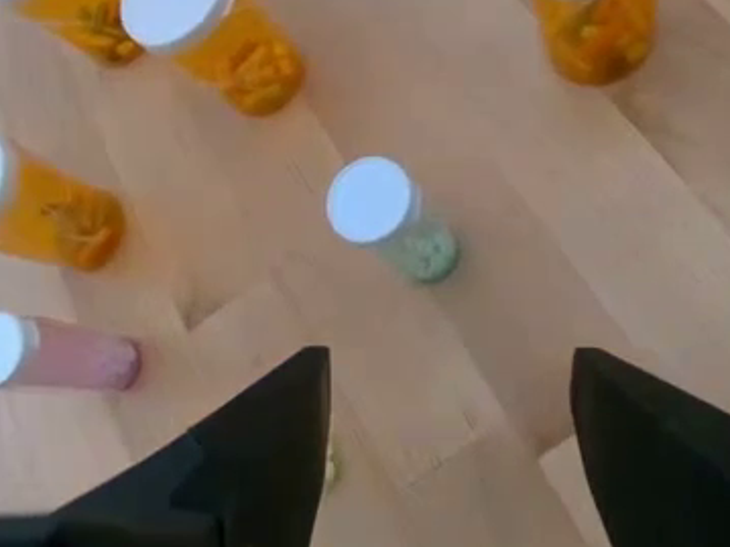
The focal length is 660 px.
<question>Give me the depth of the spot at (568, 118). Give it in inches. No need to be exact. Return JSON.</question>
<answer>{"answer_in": 9}</answer>
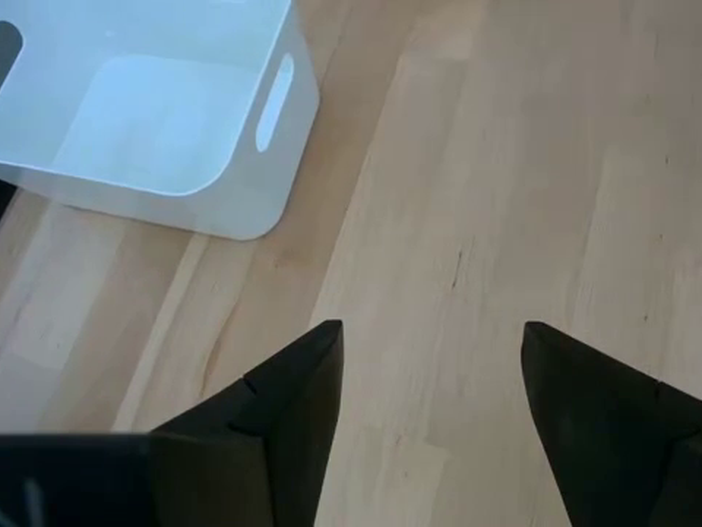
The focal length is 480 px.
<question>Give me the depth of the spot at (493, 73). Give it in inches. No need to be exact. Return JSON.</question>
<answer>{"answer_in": 12}</answer>
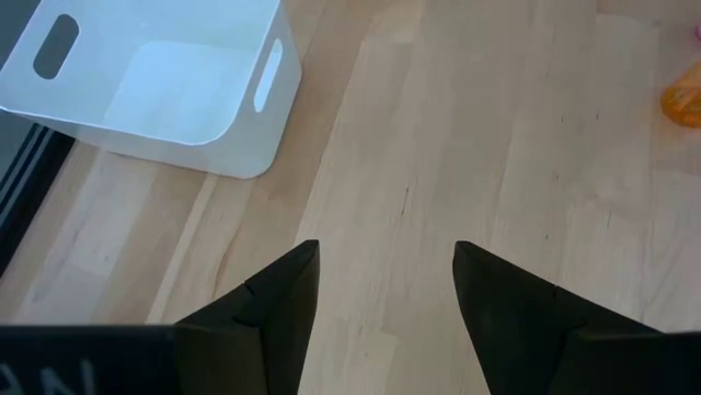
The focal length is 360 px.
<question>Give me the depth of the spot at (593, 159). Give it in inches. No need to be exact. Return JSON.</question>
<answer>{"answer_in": 10}</answer>
